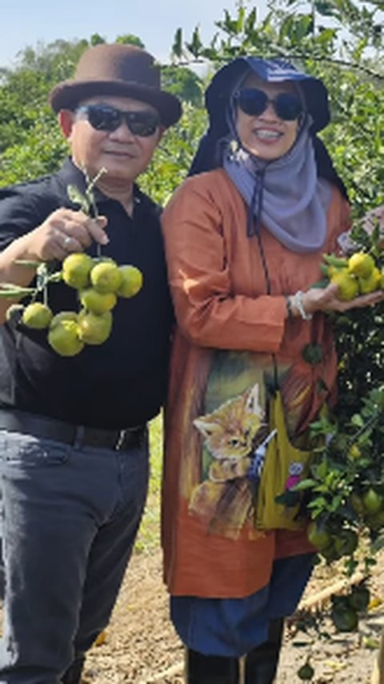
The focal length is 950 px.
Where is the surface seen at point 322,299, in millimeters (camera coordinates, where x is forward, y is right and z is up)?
(1990, 274, 89)

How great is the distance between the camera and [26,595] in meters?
2.11

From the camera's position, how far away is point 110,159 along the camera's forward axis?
2137mm

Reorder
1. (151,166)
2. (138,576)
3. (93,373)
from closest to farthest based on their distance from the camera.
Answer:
1. (93,373)
2. (138,576)
3. (151,166)

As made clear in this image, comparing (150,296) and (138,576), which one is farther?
(138,576)

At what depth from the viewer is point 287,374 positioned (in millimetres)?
2191

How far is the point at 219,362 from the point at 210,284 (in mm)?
202

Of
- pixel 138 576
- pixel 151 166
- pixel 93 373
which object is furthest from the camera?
pixel 151 166

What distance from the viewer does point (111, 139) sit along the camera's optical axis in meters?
2.13

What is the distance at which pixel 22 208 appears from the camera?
80.0 inches

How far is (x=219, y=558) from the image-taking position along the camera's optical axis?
2.22 meters

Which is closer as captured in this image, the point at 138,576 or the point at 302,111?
the point at 302,111

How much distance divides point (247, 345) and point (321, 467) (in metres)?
0.32

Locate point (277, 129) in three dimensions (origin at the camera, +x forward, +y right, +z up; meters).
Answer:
(2.14, 0.19, 0.48)

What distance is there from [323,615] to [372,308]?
31.0 inches

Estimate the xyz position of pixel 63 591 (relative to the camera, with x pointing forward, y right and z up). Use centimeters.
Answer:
(213, -29, -56)

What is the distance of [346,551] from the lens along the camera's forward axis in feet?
6.74

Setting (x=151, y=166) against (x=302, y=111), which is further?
(x=151, y=166)

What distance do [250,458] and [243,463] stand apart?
0.02m

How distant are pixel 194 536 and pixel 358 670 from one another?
108 centimetres

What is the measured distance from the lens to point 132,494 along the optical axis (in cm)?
224

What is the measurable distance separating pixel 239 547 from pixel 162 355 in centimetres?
48

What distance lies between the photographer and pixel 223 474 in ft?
7.16
